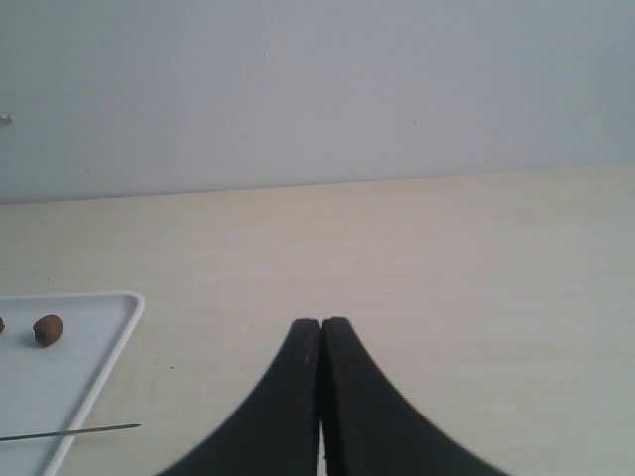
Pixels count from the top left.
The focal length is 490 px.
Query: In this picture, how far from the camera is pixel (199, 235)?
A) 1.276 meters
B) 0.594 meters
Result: B) 0.594 meters
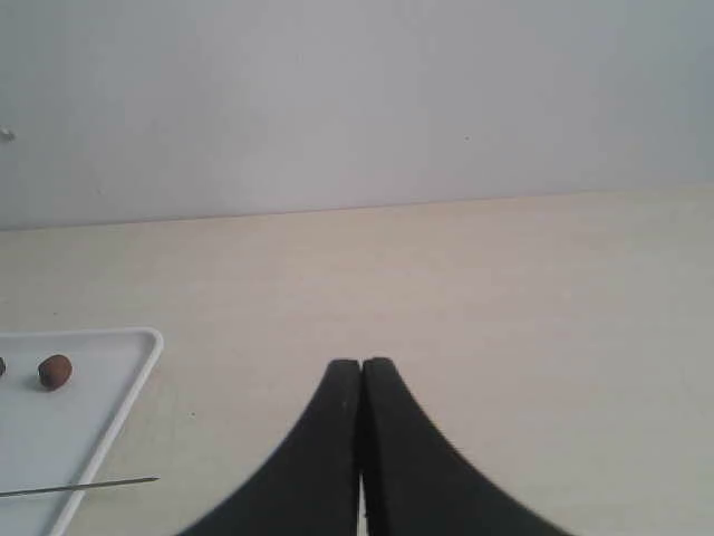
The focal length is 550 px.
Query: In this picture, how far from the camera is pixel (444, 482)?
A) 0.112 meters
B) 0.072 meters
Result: B) 0.072 meters
